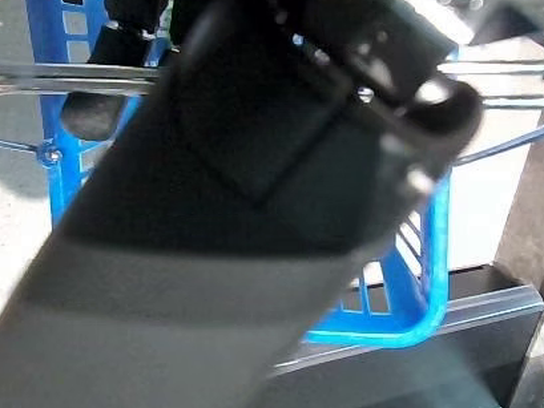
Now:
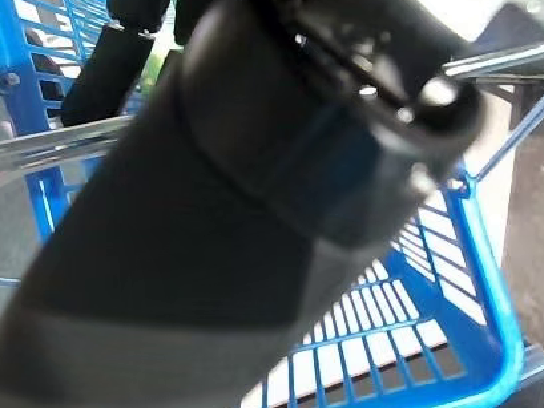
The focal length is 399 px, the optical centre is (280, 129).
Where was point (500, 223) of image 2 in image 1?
[517, 171]
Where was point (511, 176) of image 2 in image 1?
[535, 126]
